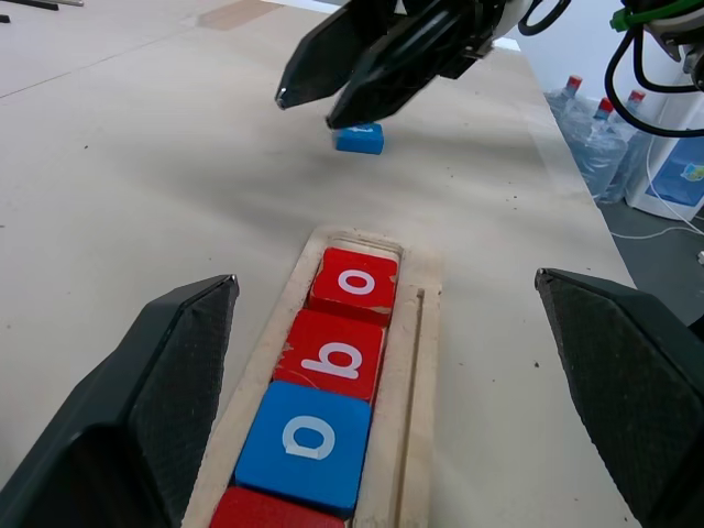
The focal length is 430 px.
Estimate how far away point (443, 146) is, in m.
0.31
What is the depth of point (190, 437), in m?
0.07
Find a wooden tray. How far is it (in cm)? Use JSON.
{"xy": [409, 331], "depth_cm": 16.0}
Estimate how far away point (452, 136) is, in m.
0.33
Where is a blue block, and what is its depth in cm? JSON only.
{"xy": [360, 139], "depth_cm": 27.5}
